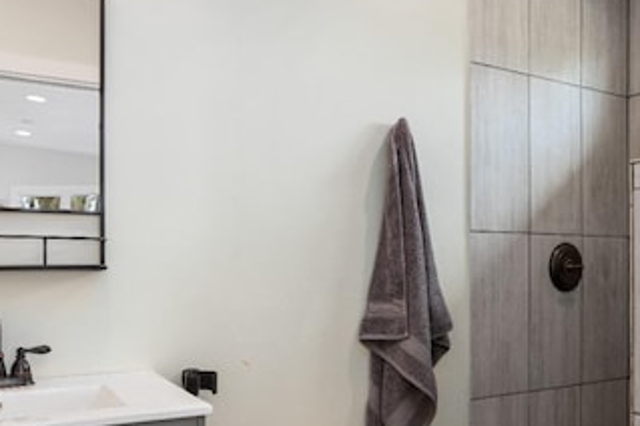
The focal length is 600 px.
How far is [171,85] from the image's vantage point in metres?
1.95

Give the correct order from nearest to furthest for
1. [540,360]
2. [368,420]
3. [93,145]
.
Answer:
[93,145] < [368,420] < [540,360]

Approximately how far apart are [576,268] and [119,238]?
82.4 inches

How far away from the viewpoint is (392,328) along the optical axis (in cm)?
214

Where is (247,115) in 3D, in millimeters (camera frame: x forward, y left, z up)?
(2065, 244, 320)

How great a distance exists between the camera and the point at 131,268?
183 centimetres

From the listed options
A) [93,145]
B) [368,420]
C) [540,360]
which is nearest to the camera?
[93,145]

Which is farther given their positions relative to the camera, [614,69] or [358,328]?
[614,69]

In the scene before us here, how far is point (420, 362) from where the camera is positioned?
6.98ft

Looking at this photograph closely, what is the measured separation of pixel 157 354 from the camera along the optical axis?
184 centimetres

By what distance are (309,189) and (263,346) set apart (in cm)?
58

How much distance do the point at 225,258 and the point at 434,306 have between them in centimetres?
82

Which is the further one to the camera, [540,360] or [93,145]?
[540,360]

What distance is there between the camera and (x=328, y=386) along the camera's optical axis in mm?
2140

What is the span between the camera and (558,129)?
2887 mm

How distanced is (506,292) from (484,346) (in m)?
0.27

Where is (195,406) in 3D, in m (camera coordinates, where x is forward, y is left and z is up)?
(1.41, 0.30, -0.47)

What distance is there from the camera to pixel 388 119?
237cm

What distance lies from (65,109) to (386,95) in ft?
3.86

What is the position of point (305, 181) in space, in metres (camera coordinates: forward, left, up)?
(2.16, 0.05, 0.10)

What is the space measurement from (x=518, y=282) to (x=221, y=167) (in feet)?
4.78

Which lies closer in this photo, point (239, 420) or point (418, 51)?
point (239, 420)

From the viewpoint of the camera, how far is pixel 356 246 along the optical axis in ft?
7.36
